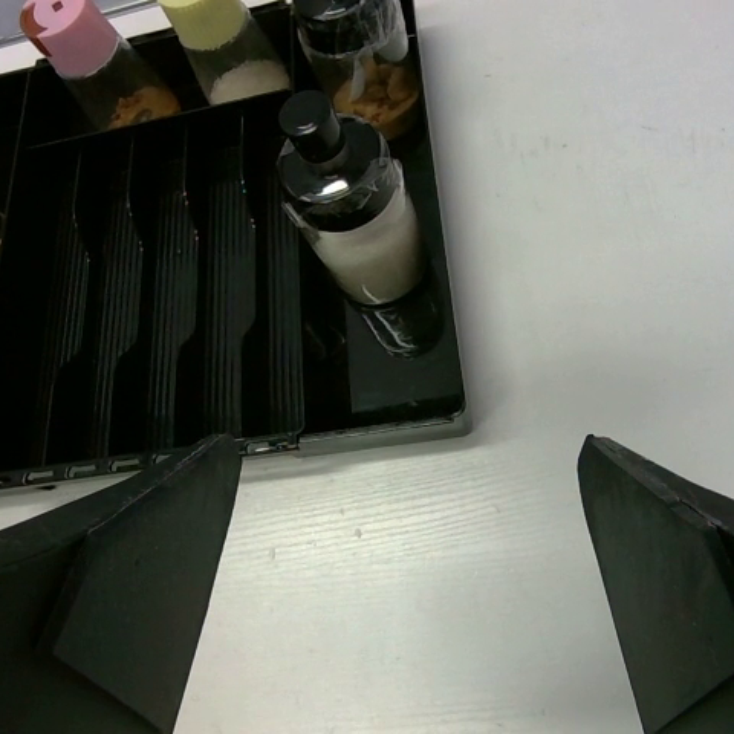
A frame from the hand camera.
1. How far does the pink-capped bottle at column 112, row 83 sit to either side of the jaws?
21 cm to the left.
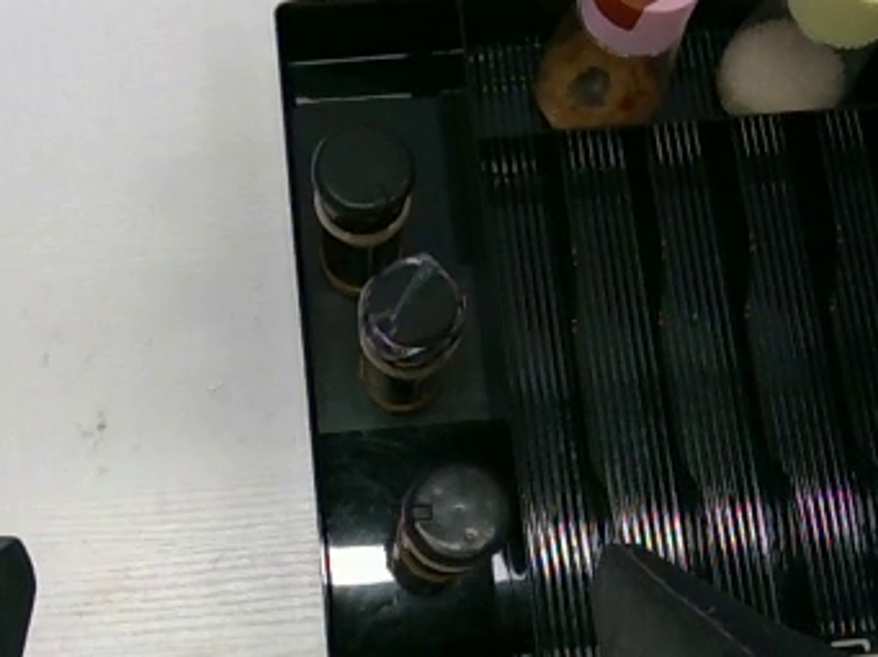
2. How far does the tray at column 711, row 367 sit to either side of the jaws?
18 cm to the right.
